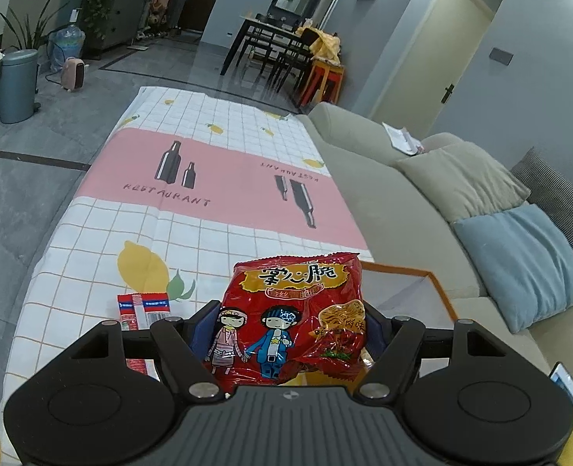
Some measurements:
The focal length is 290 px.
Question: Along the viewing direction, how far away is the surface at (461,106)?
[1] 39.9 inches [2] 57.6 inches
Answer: 2

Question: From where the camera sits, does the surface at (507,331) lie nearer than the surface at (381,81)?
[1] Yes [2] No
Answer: 1

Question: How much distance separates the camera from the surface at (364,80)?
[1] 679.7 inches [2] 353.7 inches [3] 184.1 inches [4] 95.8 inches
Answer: 4

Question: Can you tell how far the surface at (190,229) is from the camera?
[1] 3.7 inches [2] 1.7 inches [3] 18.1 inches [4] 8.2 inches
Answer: 3

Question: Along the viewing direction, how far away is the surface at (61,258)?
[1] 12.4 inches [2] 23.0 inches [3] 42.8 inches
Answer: 1

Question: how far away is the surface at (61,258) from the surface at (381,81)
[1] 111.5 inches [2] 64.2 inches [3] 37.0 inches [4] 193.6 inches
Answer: 1

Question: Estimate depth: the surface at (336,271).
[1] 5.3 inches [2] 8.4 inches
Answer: 1

